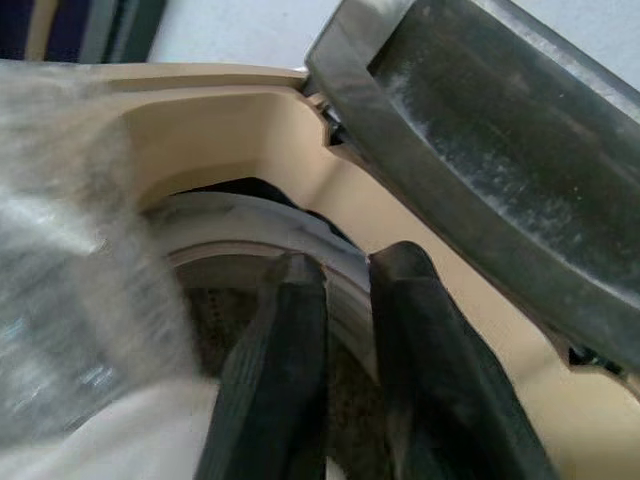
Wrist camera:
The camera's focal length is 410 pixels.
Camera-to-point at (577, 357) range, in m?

About 0.334 meters

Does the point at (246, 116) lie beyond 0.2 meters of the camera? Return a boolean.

True

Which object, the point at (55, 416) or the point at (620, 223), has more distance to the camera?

The point at (620, 223)

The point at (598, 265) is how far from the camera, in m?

About 0.321 meters

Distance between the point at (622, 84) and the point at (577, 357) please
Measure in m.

About 0.226 meters

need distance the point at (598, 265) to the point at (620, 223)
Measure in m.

About 0.037 meters

